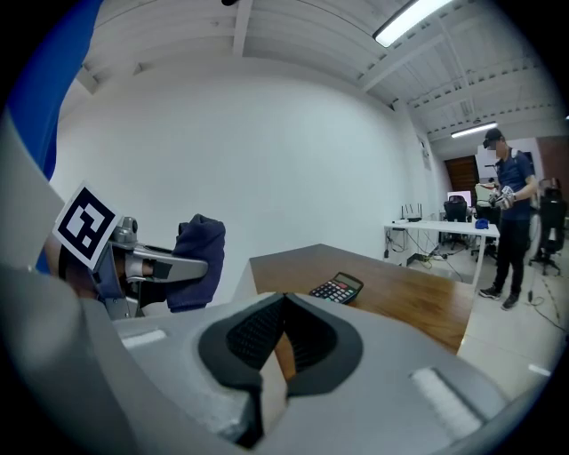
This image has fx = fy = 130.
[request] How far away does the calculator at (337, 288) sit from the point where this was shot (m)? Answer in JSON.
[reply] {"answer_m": 0.370}
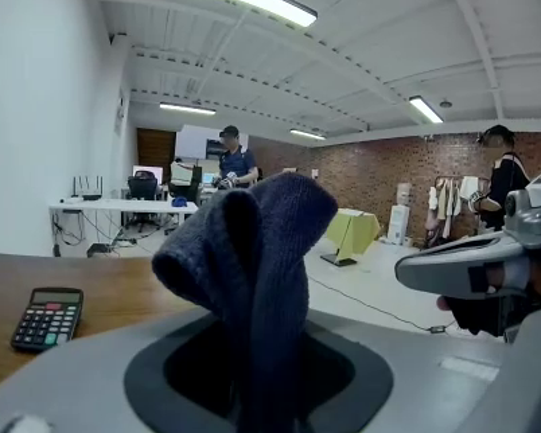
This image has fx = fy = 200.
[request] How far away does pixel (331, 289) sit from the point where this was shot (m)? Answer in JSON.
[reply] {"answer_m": 1.963}
